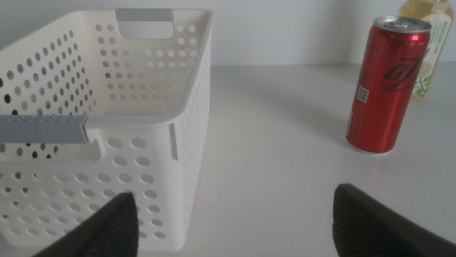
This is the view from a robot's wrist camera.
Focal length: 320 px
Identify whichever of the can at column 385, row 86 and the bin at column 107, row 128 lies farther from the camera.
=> The can
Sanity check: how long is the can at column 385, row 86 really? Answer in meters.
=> Approximately 0.149 m
